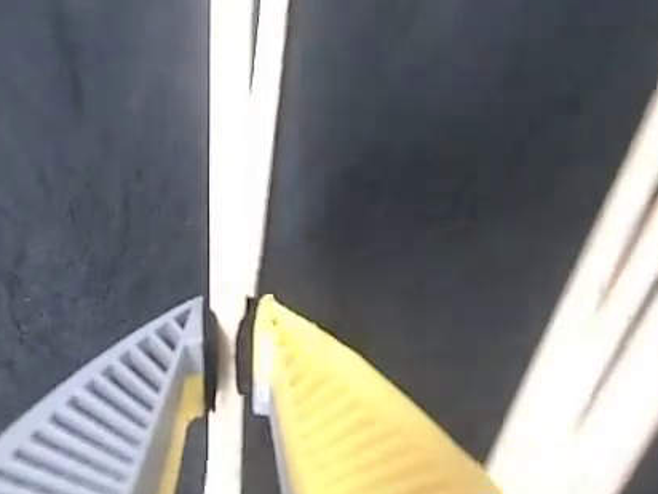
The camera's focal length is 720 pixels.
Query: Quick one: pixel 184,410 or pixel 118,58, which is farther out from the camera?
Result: Pixel 118,58.
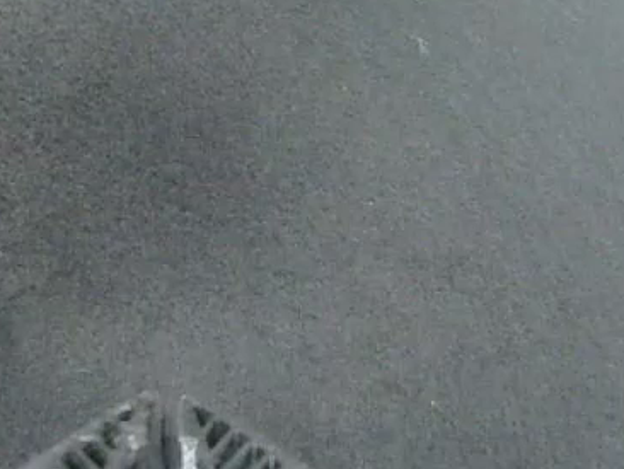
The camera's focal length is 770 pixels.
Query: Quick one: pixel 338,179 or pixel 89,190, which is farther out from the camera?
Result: Pixel 338,179.
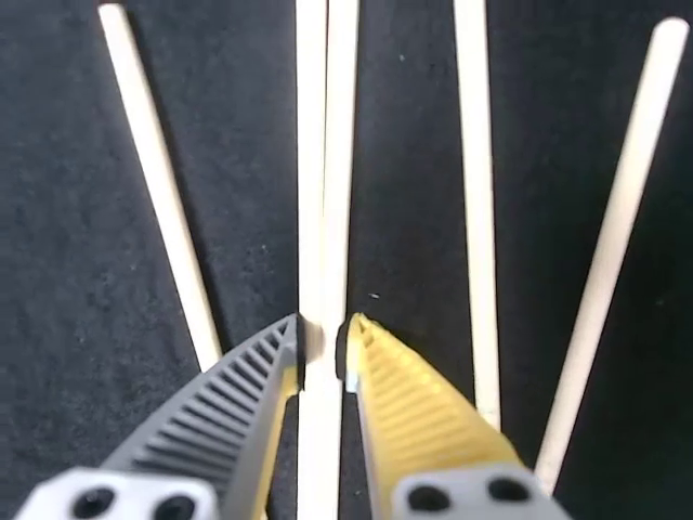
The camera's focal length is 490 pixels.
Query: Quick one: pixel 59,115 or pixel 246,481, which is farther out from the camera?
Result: Pixel 59,115.
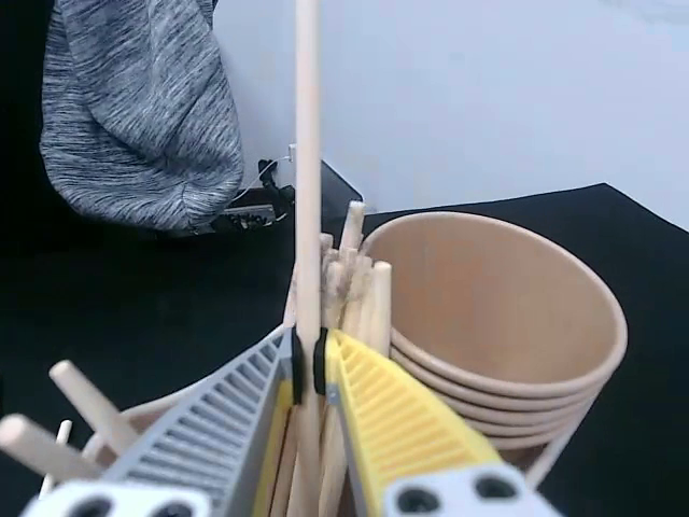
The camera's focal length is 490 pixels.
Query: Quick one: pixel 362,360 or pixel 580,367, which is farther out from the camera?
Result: Pixel 580,367.
